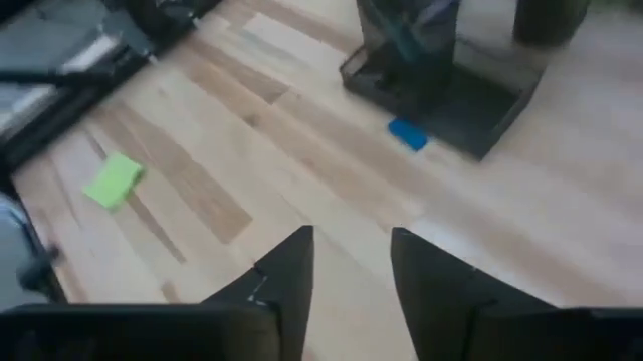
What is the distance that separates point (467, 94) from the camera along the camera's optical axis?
0.40 meters

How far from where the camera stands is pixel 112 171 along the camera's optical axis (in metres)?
0.49

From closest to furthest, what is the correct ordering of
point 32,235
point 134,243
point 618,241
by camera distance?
point 618,241 < point 134,243 < point 32,235

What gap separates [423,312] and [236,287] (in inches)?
1.83

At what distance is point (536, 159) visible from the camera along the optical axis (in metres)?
0.35

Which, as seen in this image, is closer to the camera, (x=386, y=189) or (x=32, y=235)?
(x=386, y=189)

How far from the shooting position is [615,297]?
0.907ft

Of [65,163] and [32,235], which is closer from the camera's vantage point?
[32,235]

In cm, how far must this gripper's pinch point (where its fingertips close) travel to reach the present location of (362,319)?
23.9

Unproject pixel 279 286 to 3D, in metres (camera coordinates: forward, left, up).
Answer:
(0.065, 0.008, -0.021)

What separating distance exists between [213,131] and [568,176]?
0.44 m

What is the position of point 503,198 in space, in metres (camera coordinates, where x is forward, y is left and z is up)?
(0.336, -0.189, -0.017)

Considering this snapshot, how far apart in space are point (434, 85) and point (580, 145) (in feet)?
0.56

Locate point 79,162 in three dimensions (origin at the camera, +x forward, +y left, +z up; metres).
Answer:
(0.518, 0.388, 0.031)

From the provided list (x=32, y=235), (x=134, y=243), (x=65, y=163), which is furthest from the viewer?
(x=65, y=163)

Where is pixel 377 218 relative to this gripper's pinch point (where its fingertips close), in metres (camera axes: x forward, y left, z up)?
(0.250, -0.050, -0.021)

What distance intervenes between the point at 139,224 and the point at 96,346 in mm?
456

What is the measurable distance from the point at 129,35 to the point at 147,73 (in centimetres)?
9.3

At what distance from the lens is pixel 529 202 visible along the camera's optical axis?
0.33 m

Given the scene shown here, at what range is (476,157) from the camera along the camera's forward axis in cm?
36.2

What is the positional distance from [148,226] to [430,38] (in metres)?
0.43

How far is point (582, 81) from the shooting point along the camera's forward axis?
37.3cm

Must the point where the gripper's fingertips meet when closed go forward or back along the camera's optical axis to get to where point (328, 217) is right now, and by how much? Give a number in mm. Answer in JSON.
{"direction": "forward", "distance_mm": 264}

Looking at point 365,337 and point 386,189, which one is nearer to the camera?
point 365,337

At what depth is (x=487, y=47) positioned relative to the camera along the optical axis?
0.43 metres

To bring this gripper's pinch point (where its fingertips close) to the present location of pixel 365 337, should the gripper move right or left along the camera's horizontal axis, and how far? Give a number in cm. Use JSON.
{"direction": "right", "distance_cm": 3.1}

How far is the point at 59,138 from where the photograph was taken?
55.9cm
